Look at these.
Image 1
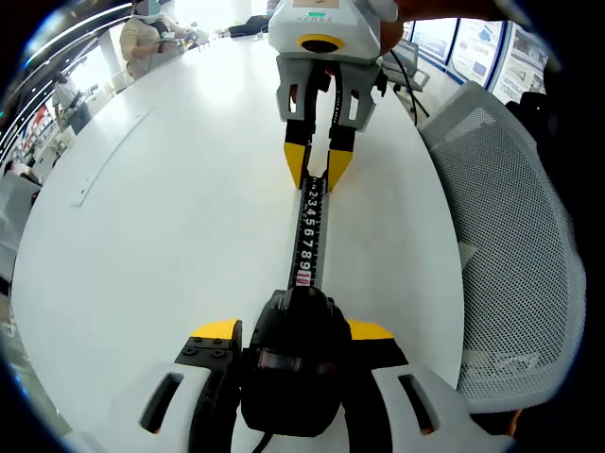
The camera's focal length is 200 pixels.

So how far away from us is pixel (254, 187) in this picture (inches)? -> roughly 8.3 inches
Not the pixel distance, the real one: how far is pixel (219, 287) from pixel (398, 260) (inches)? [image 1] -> roughly 6.6 inches
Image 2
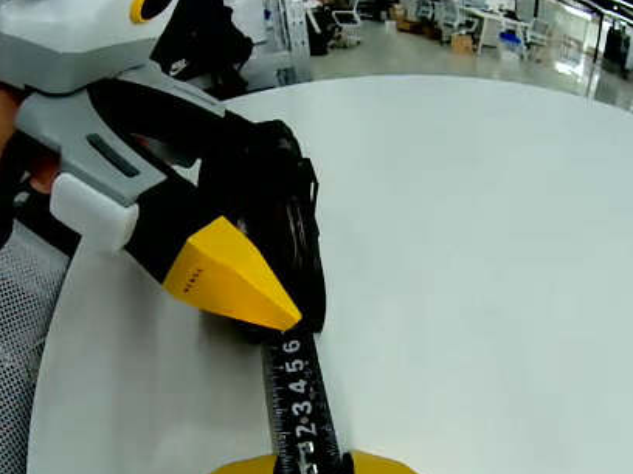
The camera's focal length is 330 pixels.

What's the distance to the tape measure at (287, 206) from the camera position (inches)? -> roughly 5.6 inches
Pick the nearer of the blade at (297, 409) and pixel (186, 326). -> the blade at (297, 409)
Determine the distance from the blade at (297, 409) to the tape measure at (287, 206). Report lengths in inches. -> roughly 3.3 inches
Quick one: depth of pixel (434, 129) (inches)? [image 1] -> roughly 10.1 inches
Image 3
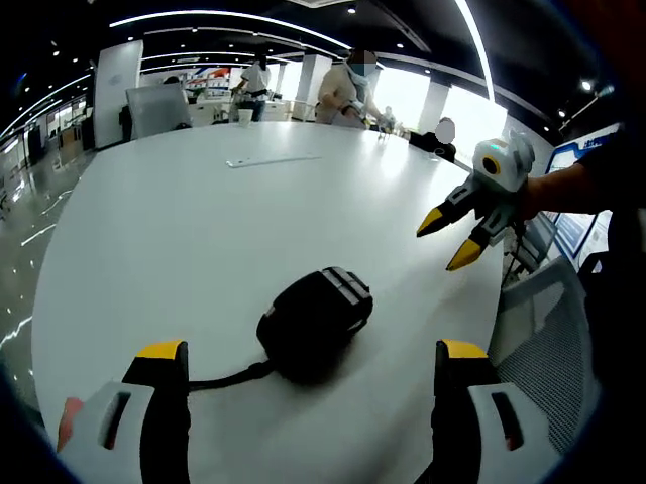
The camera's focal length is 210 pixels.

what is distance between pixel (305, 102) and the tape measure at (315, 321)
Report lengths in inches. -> roughly 224.9 inches
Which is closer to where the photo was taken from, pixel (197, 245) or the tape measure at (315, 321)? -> the tape measure at (315, 321)
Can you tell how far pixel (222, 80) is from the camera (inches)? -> roughly 141.7 inches
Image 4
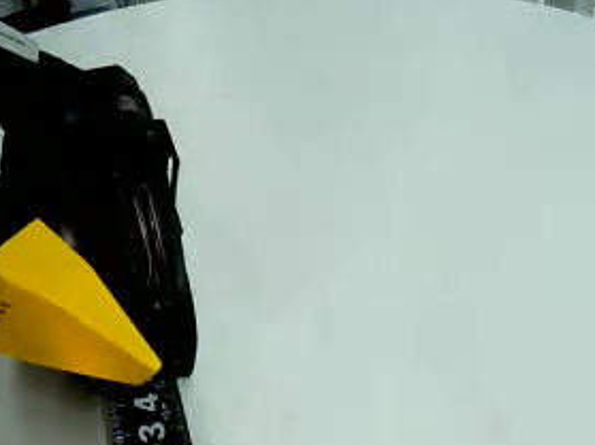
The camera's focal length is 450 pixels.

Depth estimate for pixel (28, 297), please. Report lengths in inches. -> roughly 3.5 inches
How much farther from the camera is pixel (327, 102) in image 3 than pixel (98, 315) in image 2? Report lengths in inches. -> 43.4 inches
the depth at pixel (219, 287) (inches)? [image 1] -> roughly 6.3 inches
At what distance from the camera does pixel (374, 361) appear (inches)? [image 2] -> roughly 5.5 inches
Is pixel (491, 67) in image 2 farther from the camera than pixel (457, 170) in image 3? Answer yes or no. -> yes
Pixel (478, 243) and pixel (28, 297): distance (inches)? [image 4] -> roughly 7.0 inches
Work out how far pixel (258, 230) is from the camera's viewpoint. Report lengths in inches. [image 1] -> roughly 7.3 inches
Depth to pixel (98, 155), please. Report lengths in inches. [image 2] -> roughly 3.9 inches
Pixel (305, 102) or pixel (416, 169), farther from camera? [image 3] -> pixel (305, 102)
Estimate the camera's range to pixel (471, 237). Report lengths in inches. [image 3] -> roughly 8.5 inches
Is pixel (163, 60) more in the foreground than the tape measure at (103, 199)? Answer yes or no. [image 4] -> no
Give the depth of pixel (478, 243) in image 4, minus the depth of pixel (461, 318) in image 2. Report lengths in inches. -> 1.7 inches
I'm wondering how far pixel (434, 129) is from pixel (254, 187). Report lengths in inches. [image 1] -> roughly 12.5 inches
